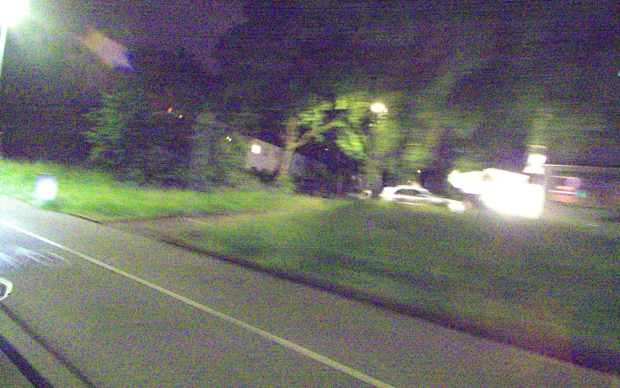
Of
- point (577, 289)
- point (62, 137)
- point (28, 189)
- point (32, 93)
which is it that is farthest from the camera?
point (32, 93)

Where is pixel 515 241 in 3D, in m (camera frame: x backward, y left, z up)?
(-6.31, -4.05, -0.74)

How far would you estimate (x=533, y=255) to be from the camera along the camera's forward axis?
5871 mm

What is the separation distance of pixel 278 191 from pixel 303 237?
9750 mm

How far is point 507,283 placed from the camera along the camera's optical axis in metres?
4.98

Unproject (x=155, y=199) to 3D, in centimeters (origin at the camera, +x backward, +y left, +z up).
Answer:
(-1197, 585, 10)

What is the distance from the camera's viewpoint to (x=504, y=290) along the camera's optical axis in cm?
469

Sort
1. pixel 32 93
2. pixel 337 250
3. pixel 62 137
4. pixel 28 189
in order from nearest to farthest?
1. pixel 337 250
2. pixel 28 189
3. pixel 62 137
4. pixel 32 93

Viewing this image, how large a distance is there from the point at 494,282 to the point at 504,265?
61 cm

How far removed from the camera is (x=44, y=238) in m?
6.20

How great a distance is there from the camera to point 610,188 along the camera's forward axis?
15.4 m

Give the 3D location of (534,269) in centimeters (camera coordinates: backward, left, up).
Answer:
(-531, -372, -107)

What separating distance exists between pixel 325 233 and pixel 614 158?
15976mm

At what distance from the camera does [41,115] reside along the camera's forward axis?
94.2 ft

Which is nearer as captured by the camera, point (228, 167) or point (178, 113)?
point (178, 113)

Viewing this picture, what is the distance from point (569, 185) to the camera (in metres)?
16.1

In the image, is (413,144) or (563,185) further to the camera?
(563,185)

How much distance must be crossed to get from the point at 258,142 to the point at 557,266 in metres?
39.1

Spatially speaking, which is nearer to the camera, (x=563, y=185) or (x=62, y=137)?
(x=563, y=185)

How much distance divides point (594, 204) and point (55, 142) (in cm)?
3766

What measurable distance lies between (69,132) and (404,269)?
31315mm

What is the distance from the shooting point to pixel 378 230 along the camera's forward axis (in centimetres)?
755

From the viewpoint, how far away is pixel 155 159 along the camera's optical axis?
49.6ft
